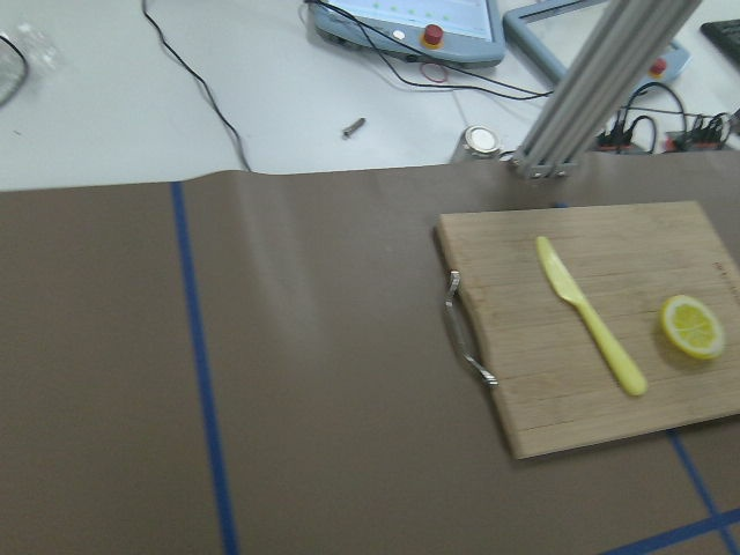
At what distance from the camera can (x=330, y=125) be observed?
2.399 feet

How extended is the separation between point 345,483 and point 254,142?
1.483 ft

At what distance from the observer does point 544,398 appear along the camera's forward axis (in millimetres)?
467

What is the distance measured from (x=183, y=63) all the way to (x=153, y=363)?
48.1 centimetres

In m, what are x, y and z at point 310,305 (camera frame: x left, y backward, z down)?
(0.054, -0.481, 0.023)

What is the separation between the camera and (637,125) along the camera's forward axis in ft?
2.708

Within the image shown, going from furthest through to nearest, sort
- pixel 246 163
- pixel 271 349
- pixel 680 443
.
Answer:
pixel 246 163 > pixel 680 443 > pixel 271 349

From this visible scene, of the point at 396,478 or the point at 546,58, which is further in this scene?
the point at 546,58

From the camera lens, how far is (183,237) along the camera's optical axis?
1.602ft

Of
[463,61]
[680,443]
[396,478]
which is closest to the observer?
[396,478]

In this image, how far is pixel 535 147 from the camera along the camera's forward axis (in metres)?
0.570

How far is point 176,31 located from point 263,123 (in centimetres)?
20.2

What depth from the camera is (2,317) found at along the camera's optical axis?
0.424 m

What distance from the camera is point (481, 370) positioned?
476mm

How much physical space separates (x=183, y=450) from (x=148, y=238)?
0.626ft

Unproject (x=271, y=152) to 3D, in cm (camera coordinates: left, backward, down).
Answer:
(12.7, -68.9, -16.5)

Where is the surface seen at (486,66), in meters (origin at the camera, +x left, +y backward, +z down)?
(-0.182, -0.849, -0.338)

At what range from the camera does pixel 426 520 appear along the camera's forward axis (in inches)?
16.33

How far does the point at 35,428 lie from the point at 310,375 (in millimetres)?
206

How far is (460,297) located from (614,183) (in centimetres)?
27.0

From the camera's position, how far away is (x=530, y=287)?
0.519 metres

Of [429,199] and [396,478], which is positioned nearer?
[396,478]

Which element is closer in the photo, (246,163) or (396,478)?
(396,478)
